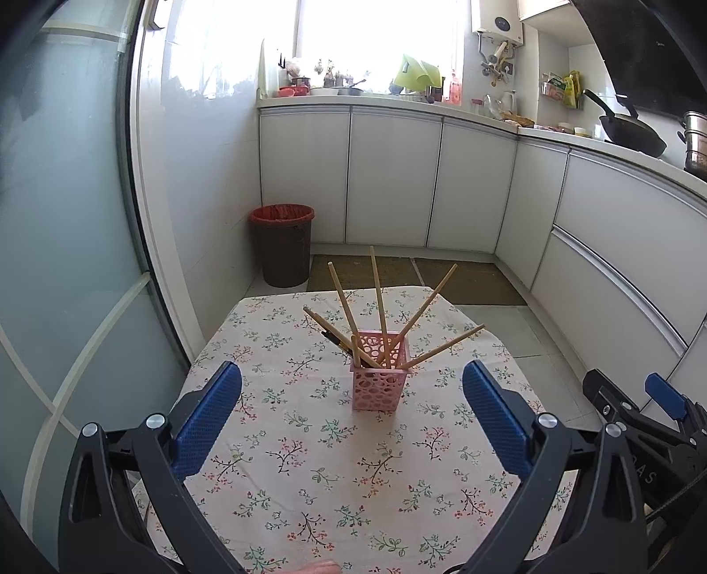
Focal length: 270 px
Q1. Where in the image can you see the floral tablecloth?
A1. 309,463

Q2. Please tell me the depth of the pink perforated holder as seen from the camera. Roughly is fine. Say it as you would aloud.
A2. Thirty-four centimetres

